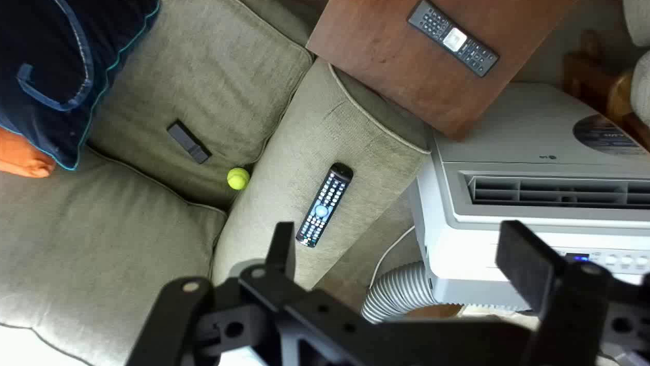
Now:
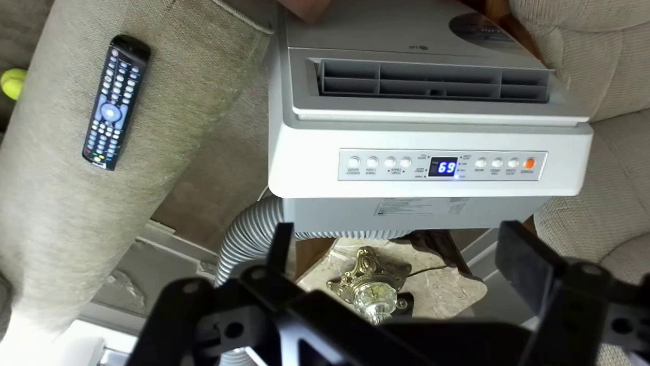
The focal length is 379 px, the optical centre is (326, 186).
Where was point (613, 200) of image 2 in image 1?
out of view
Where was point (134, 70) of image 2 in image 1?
[342, 185]
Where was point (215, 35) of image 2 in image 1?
[395, 160]
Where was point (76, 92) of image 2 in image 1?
[297, 195]
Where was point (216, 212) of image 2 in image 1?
[342, 269]
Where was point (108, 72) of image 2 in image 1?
[325, 186]
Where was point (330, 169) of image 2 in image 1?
[481, 258]
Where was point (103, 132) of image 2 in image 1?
[313, 223]
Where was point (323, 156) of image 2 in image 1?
[476, 248]
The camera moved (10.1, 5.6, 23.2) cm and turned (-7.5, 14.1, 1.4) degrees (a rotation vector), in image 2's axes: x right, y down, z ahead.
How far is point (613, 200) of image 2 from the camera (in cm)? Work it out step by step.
In image 1: out of view, so can't triangulate
Depth ~ 89.2 cm
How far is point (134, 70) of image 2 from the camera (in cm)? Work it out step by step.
In image 1: (342, 185)
Lens distortion: small
Corrected for the turn = (342, 185) rotated by (7.5, -14.1, -1.4) degrees = (247, 135)
Shift in x = 247 - 134 = 113 px
Pixels from centre = 247 - 326 = -79 px
Depth = (focal length * move right - pixels from centre * move ahead) / shift = (379 * 10.1 - (-79) * 23.2) / 113 = (3827.9 - (-1832.8)) / 113 = 5660.7 / 113 = 50.1 cm
